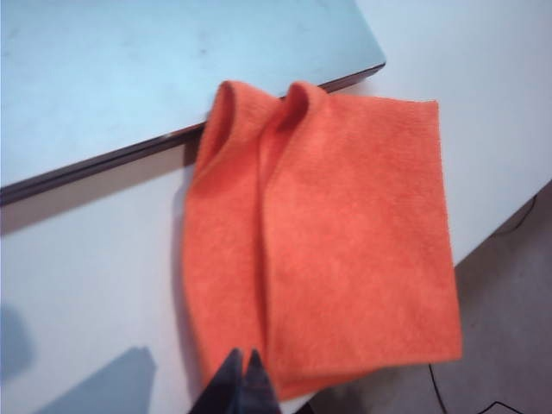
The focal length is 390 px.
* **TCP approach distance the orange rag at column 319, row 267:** 89 millimeters.
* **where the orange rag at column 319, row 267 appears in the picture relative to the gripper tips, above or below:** Above.
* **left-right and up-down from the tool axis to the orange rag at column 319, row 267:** Right 26 millimeters and down 39 millimeters.
